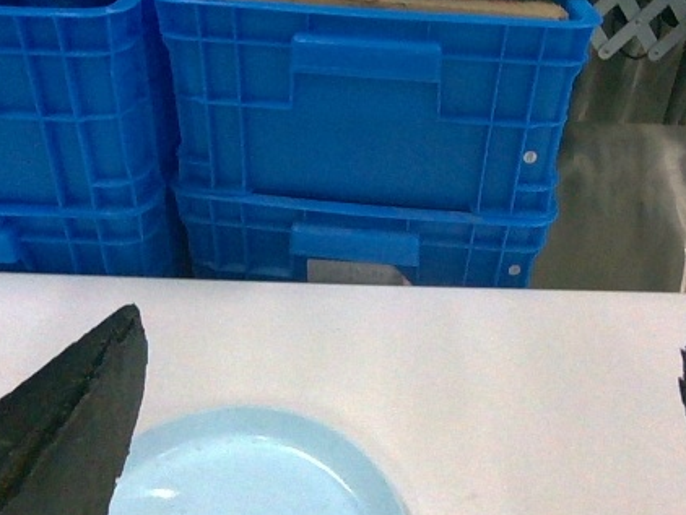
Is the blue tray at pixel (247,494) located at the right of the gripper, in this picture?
No.
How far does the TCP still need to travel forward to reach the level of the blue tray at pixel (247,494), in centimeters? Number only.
14.1
